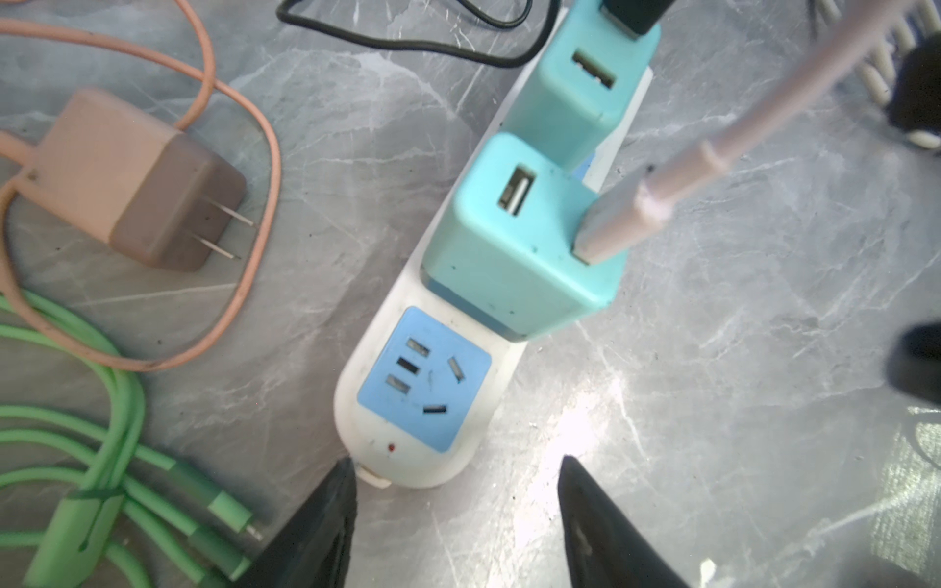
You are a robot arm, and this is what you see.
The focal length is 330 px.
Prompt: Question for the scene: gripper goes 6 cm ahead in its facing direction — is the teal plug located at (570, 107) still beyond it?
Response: No.

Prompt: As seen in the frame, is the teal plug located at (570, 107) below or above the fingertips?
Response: Above.

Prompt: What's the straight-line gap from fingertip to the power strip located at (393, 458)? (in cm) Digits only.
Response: 2.3

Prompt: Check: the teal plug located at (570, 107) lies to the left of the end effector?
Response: No.

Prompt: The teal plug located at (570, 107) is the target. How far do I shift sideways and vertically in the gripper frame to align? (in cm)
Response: right: 2.7 / up: 8.9

